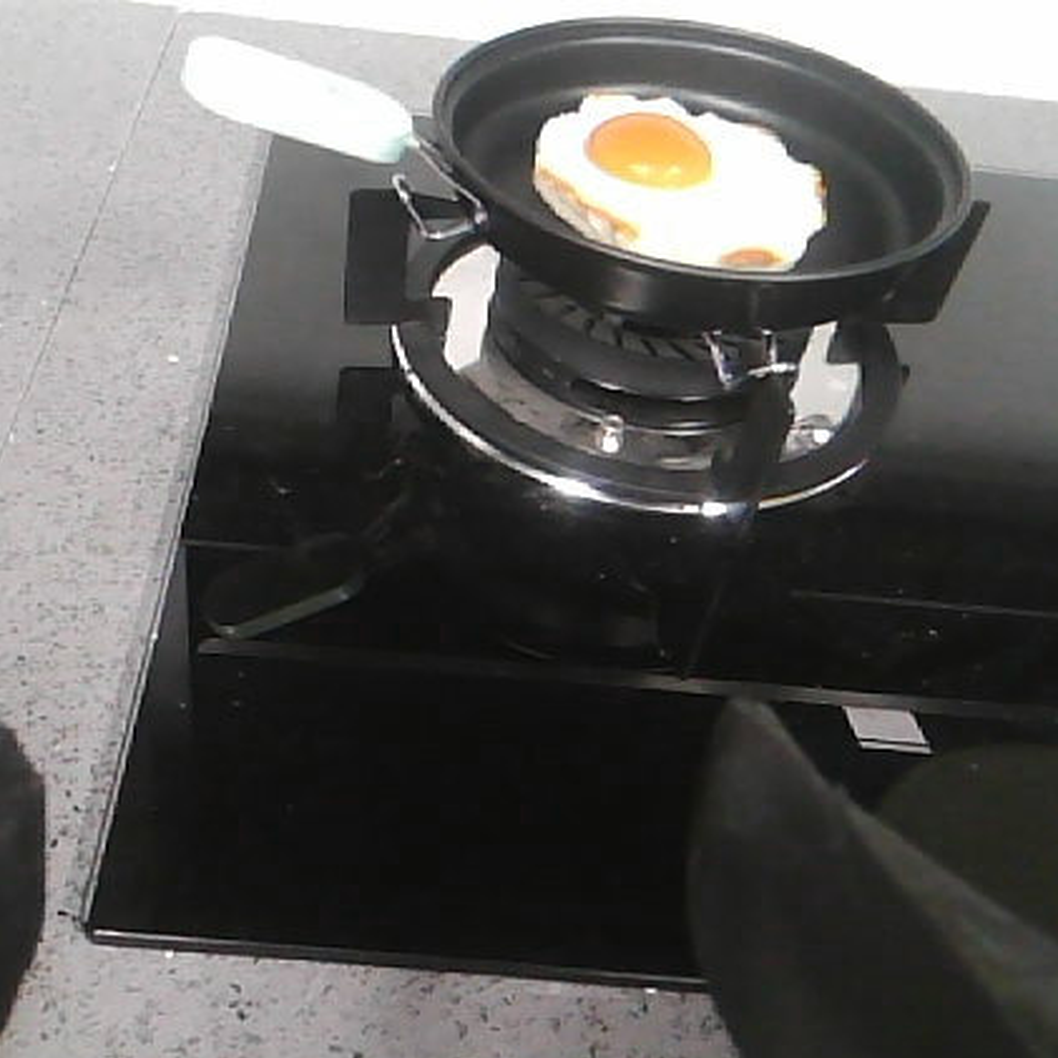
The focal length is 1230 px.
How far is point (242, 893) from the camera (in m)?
0.283
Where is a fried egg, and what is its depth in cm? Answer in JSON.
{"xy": [664, 182], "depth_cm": 38.4}
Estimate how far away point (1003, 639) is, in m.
0.358
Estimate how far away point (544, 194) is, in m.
0.392
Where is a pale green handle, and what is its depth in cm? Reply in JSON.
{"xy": [252, 86], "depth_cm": 32.2}
